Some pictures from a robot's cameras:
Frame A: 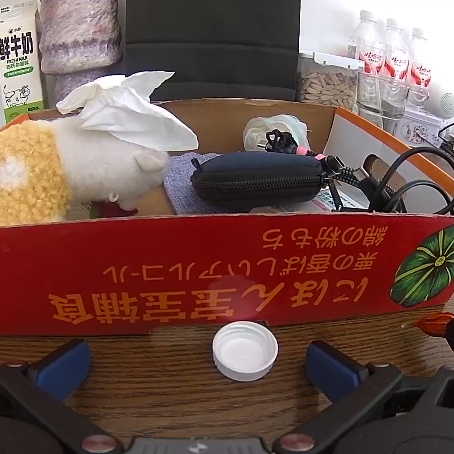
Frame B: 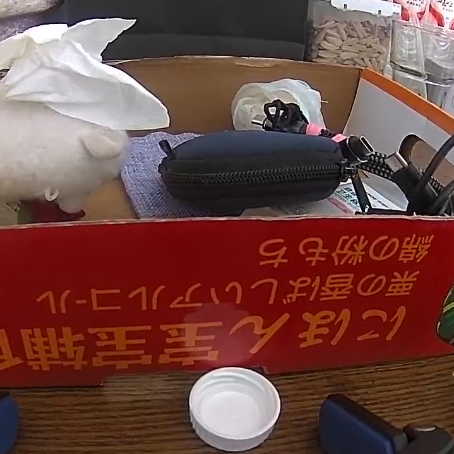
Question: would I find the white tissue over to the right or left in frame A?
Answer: left

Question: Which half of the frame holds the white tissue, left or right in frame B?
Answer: left

